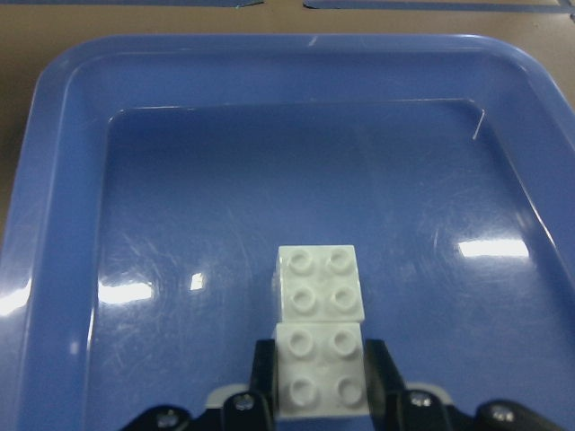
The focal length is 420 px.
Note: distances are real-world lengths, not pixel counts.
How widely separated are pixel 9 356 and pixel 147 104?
141mm

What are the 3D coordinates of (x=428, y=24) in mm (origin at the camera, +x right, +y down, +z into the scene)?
(97, -135, 298)

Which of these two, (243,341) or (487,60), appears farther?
(487,60)

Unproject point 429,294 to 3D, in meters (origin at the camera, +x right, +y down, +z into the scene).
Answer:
(0.062, 0.037, 0.188)

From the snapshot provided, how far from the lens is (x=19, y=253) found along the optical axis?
148 mm

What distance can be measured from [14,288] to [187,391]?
0.233 feet

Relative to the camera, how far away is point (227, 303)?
17.7 cm

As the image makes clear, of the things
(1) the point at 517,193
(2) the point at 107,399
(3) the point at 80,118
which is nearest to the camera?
(2) the point at 107,399

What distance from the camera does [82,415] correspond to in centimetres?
14.9

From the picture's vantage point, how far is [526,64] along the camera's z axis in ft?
0.770

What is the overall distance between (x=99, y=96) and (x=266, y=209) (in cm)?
10.3

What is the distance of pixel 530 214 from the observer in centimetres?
21.7

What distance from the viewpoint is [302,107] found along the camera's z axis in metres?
0.239

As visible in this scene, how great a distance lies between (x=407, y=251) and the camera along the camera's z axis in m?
0.198

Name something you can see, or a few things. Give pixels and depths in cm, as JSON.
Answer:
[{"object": "blocks", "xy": [321, 310], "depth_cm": 15.8}]

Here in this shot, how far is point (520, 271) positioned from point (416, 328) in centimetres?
6.3

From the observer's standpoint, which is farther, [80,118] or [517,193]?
[517,193]

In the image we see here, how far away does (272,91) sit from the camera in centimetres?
23.2
